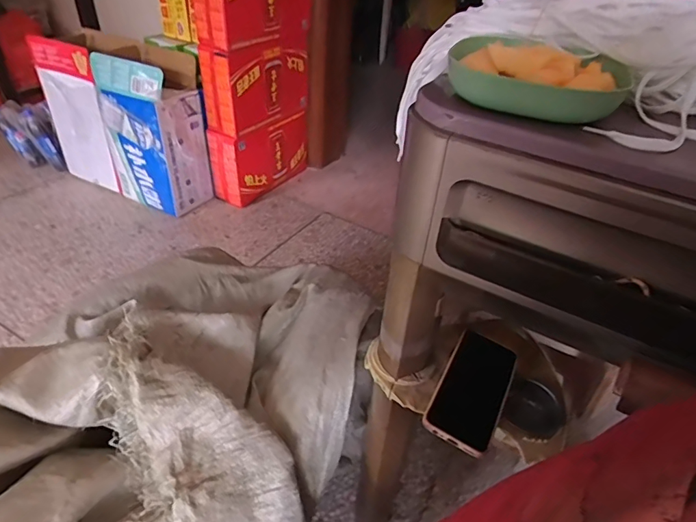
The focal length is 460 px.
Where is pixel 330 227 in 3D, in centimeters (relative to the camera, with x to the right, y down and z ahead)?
(-6.4, -12.2, 167.5)

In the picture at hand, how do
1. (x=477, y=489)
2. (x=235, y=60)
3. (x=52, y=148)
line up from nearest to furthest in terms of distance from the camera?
(x=477, y=489)
(x=235, y=60)
(x=52, y=148)

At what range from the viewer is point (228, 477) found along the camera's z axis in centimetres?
61.6

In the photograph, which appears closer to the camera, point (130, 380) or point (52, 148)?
point (130, 380)

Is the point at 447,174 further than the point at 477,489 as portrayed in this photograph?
No

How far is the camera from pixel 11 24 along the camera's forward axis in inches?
82.78

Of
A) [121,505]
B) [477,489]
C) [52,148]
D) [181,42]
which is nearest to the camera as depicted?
[121,505]

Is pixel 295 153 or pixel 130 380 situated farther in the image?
pixel 295 153

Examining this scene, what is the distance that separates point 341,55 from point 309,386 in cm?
149.9

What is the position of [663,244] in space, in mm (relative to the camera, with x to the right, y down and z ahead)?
(221, -12, 316)

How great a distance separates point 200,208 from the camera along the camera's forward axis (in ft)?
5.609

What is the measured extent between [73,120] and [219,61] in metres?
0.594

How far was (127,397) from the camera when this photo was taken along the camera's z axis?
0.644m

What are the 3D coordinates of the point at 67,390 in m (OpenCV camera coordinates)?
(-0.395, 0.183, 0.661)

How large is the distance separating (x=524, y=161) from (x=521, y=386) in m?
0.369

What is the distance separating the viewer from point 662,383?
1.089 feet

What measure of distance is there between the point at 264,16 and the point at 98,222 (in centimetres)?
87.7

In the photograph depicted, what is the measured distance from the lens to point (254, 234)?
63.62 inches

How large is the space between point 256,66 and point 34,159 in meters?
0.982

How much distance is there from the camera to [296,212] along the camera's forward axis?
1.765 metres

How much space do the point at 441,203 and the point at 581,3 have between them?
0.764 feet

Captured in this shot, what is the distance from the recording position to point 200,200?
1693mm

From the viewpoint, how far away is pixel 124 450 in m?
0.649
